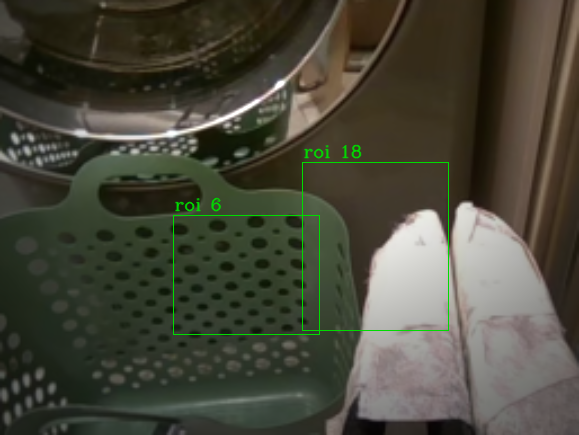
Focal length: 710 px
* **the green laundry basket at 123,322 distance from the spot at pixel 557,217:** 54.8cm.
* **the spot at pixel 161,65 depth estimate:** 69.0cm.
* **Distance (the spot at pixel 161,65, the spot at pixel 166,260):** 20.6cm.
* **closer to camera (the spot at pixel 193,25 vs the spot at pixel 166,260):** The spot at pixel 193,25.
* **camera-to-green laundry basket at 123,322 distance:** 83.4cm.
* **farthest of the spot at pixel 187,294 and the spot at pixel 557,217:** The spot at pixel 187,294.
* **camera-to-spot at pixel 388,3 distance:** 66.3cm.
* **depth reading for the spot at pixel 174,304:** 82.2cm.
